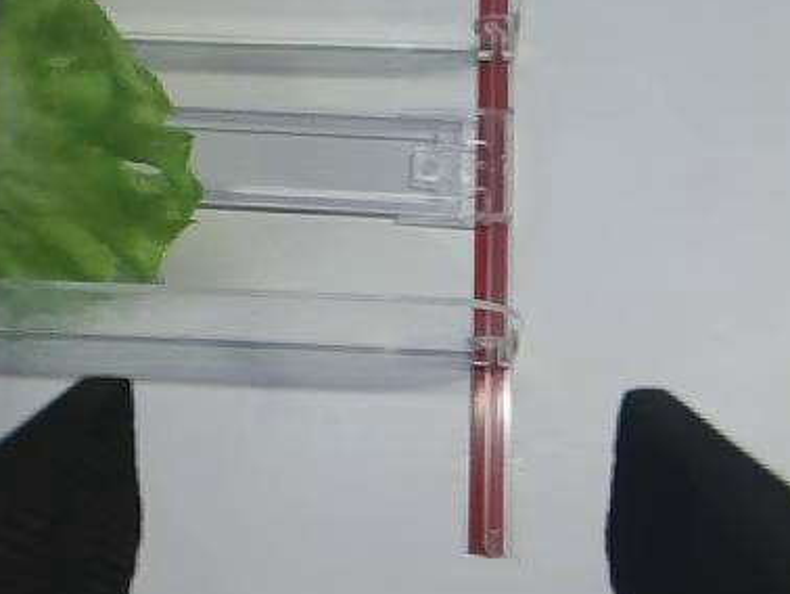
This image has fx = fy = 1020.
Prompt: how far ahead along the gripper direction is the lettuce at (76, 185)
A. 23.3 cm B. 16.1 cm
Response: B. 16.1 cm

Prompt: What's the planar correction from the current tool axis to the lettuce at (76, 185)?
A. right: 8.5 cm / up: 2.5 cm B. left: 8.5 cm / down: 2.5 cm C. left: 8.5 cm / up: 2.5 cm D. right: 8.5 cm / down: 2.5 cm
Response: B. left: 8.5 cm / down: 2.5 cm

